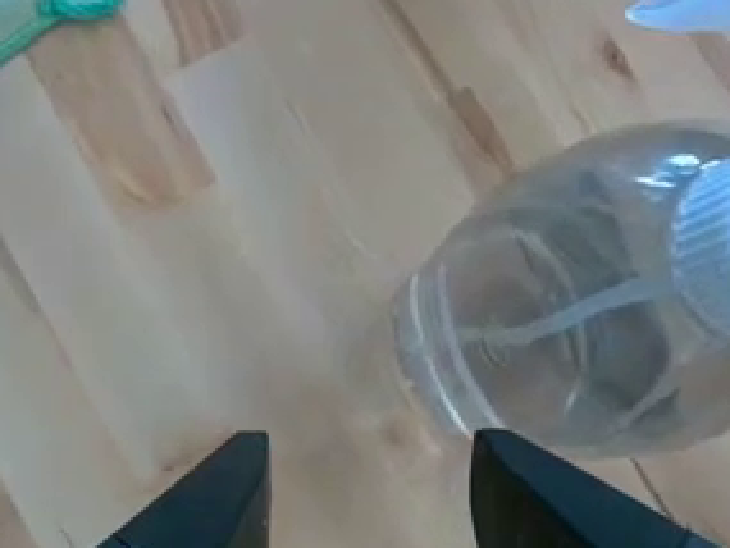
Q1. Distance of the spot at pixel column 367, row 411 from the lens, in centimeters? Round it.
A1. 33cm.

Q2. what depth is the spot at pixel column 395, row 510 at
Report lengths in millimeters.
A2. 328mm.

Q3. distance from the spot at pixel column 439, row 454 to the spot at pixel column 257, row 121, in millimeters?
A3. 155mm.

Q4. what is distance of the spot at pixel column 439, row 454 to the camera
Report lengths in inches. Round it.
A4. 13in.

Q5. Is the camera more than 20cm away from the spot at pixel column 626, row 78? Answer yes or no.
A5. Yes.

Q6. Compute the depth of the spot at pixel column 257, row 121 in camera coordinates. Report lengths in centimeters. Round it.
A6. 35cm.

